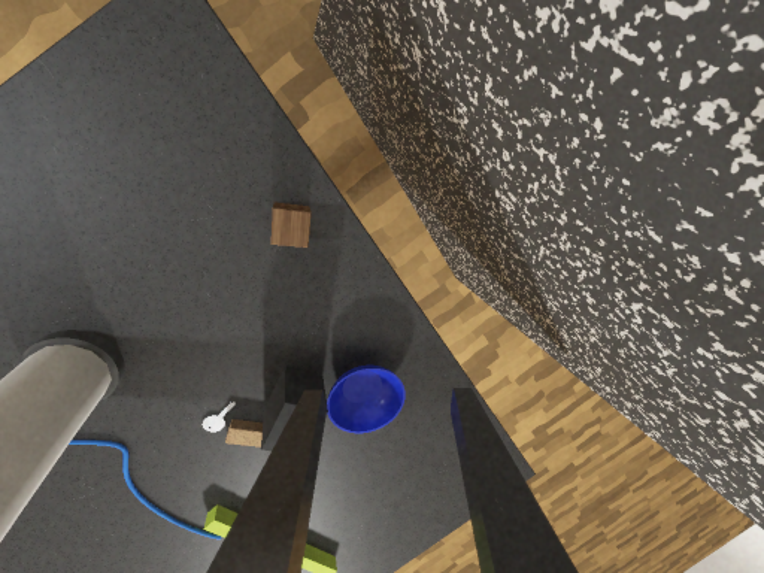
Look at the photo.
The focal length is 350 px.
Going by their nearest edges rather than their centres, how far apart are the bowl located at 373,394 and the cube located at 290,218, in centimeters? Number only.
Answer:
17.4
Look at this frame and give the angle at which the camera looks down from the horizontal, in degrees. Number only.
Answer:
64
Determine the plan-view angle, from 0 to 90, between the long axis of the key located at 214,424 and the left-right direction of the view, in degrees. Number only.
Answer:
52
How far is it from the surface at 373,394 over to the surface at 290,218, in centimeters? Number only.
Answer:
28.6
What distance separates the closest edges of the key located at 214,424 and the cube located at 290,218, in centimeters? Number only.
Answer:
23.0
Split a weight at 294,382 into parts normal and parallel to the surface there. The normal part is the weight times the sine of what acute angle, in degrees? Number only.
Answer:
0
